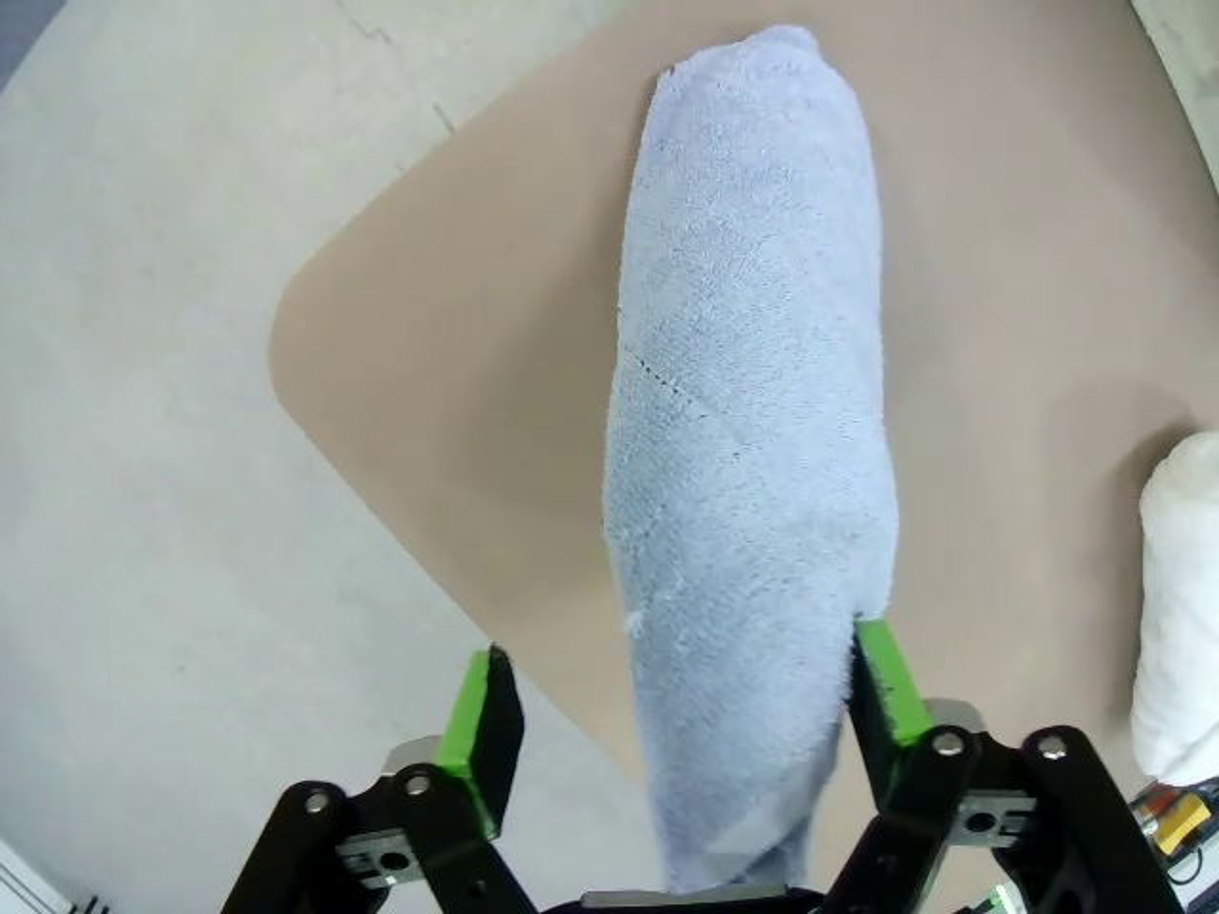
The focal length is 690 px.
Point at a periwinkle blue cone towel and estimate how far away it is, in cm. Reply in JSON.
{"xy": [751, 496], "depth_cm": 13.5}
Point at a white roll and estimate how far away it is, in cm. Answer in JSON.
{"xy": [1174, 718], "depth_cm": 26.4}
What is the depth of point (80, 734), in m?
1.497
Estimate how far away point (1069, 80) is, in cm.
21.2
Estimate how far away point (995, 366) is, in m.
0.259
